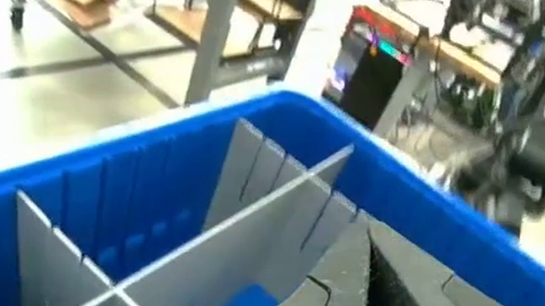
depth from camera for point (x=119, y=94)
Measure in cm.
Roughly 218.4 centimeters.
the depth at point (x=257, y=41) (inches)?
Close to 78.3 inches.
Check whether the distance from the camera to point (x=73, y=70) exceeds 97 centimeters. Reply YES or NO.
YES
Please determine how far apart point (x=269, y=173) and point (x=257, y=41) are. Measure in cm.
Estimated: 161.1 centimeters.
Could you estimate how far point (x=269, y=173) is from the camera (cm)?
Depth: 46.8 centimeters.
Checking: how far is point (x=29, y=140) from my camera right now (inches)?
69.3 inches from the camera.
